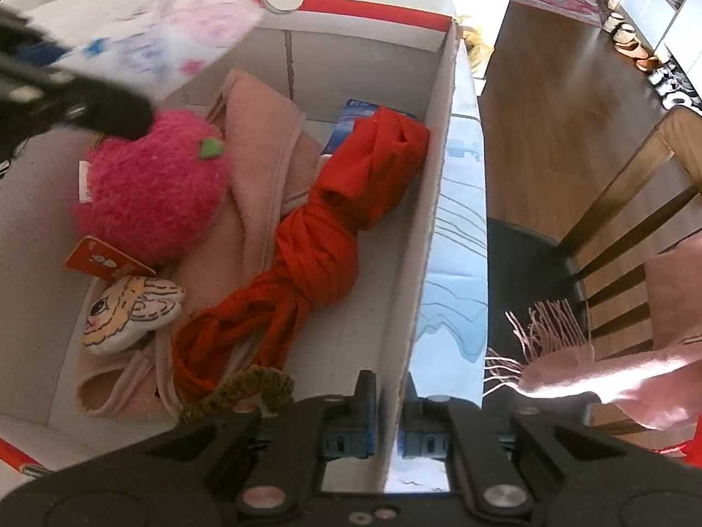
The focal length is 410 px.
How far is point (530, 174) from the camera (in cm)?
125.9
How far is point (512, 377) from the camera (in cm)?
53.9
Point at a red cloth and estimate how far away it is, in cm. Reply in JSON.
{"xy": [369, 173], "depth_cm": 18.9}
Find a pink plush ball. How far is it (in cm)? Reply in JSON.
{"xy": [155, 195], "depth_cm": 16.3}
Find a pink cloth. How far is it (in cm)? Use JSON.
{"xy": [274, 158], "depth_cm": 22.8}
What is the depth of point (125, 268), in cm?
17.9
